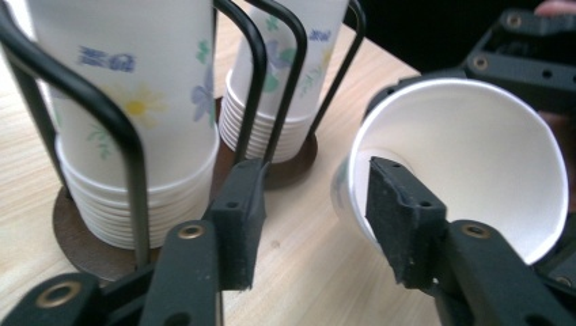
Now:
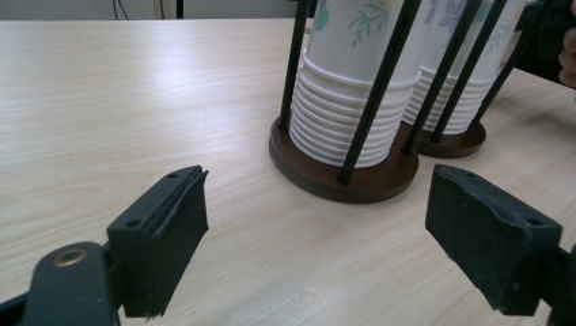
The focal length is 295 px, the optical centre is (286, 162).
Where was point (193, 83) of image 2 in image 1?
out of view
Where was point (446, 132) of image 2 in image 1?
[275, 161]
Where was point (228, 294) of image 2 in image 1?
out of view
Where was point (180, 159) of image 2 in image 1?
out of view
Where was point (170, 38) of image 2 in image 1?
out of view
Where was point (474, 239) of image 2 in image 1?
on the gripper
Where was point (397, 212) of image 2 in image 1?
hidden
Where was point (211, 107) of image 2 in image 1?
out of view
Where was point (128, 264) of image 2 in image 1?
on the gripper
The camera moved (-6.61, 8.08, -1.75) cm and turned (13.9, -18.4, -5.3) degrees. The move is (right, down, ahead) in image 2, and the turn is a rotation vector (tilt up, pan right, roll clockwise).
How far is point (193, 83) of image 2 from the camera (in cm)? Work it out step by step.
Same point in image 1: out of view, so can't triangulate
Estimated depth ≈ 28.3 cm
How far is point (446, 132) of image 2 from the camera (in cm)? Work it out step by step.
Same point in image 1: (275, 161)
Lens distortion: small
Corrected for the turn = (275, 161) rotated by (-13.9, 18.4, 5.3) degrees = (370, 240)
Disparity in y = 240 - 132 = 108 px
Pixels from centre = 240 - 162 = 78 px
Depth = (focal length * move down - pixels from centre * move ahead) / disparity = (295 * 8.08 - 78 * (-1.75)) / 108 = (2383.6 - (-136.5)) / 108 = 2520.1 / 108 = 23.3 cm
